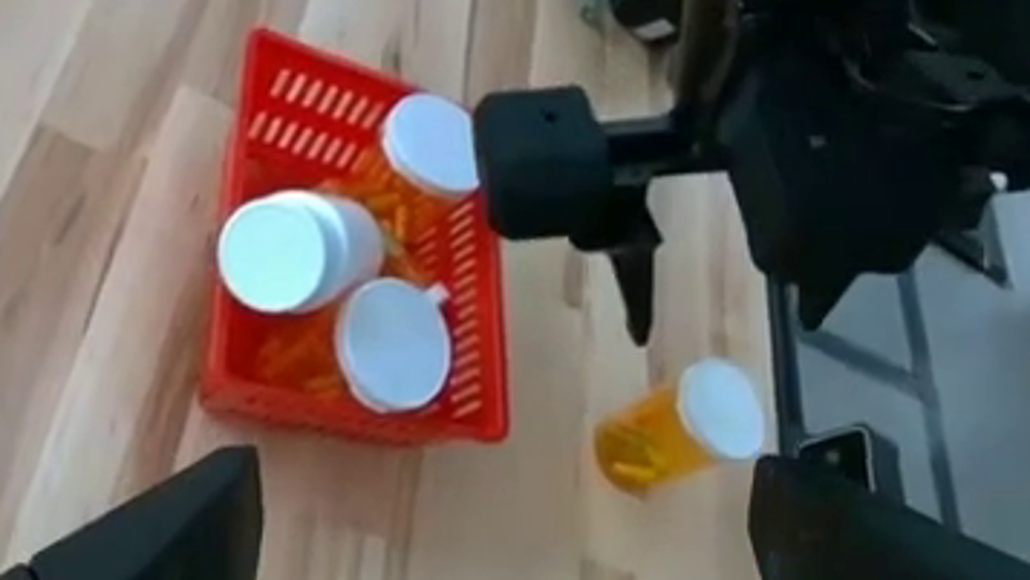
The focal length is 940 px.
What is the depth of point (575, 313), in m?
0.47
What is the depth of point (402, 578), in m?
0.36
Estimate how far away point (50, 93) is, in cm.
36.8
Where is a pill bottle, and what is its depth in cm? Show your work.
Position in the image: (690, 428)
Edge pixels: (596, 451), (758, 397)
Span in pixels = √((758 - 596)² + (451 - 397)²) = 171 px
True span ≈ 7.8 cm
Depth = focal length × true span / span in pixels = 940 × 7.8 / 171 = 42.9 cm
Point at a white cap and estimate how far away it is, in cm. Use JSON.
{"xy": [425, 119], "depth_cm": 36.9}
